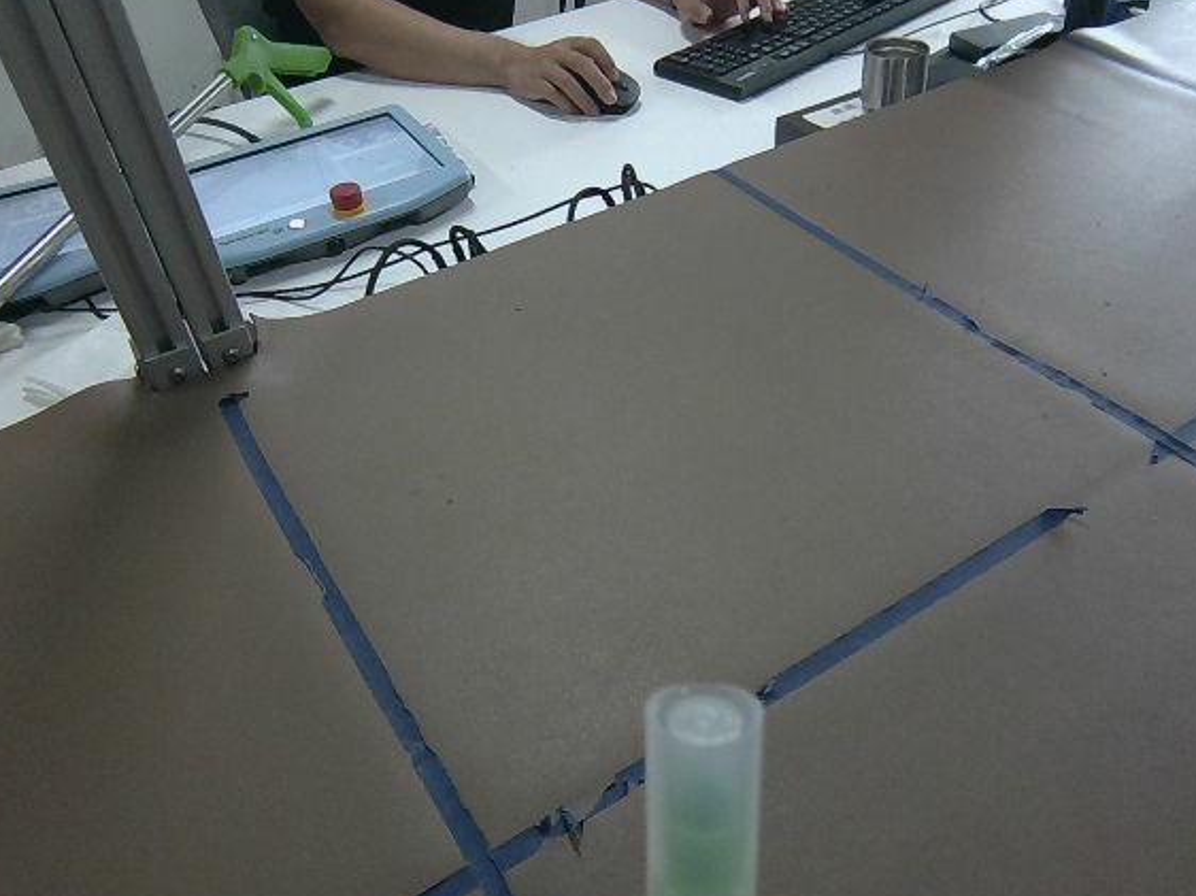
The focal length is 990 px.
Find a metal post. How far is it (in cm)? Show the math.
Position in the image: (111, 154)
Opposite edges: (53, 171), (166, 120)
Apparent size = √((166 − 53)² + (171 − 120)²) = 124 px
True size ≈ 6.0 cm
Depth = focal length × true size ÷ apparent size = 990 × 6.0 ÷ 124 = 47.9 cm
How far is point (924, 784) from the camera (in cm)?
38.0
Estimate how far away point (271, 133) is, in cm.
110.6
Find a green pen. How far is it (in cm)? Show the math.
Position in the image: (703, 824)
Opposite edges: (646, 823), (759, 824)
Apparent size = √((759 − 646)² + (824 − 823)²) = 113 px
True size ≈ 1.6 cm
Depth = focal length × true size ÷ apparent size = 990 × 1.6 ÷ 113 = 14.0 cm
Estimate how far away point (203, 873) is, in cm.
37.1
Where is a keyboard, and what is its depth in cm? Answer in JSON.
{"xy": [803, 24], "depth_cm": 121.1}
